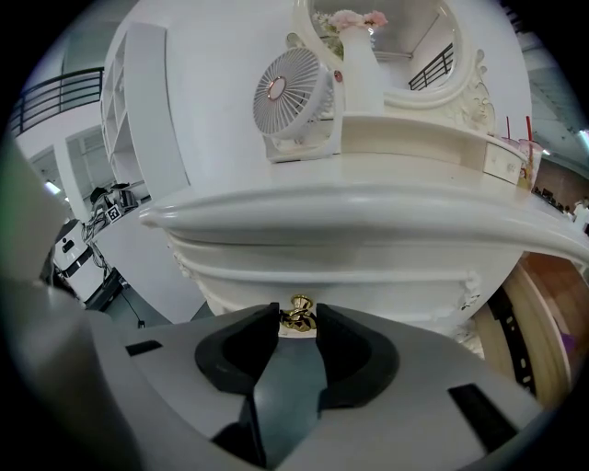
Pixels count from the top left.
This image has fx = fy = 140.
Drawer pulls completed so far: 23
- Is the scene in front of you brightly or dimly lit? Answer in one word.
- Brightly
- Depth of the point at <200, 337> from the viewer (centimeters)?
- 5 cm.
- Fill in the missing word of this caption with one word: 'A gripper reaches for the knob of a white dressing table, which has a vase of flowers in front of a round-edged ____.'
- Mirror
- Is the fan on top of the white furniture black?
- No, the fan is white.
- what depth is the point @ <387, 211> at
[centimeters]
- 5 cm.
- Depth reading at the point at <340, 131> (centimeters)?
- 15 cm.
- Compare the depth of the point at <363, 294> and the point at <208, 161>. Which is farther?
- The point at <208, 161>.
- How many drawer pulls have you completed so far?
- 23 drawer pulls
